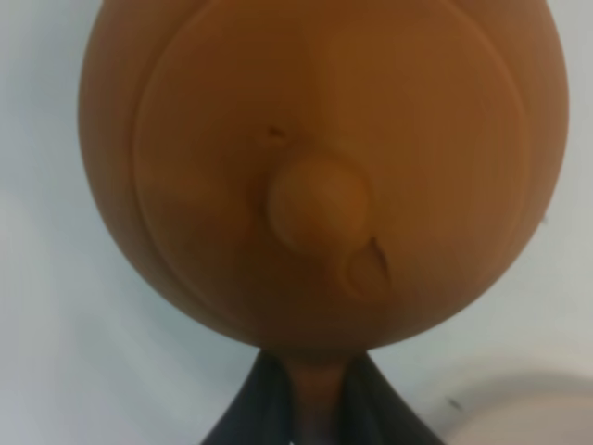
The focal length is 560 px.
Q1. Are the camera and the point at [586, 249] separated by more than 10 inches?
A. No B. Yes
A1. A

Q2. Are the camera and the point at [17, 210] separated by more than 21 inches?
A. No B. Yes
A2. A

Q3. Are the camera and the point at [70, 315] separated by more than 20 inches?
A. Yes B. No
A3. B

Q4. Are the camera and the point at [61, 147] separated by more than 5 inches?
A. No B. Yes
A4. B

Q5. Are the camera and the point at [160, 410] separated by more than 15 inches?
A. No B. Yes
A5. A

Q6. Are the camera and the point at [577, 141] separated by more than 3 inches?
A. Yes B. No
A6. A

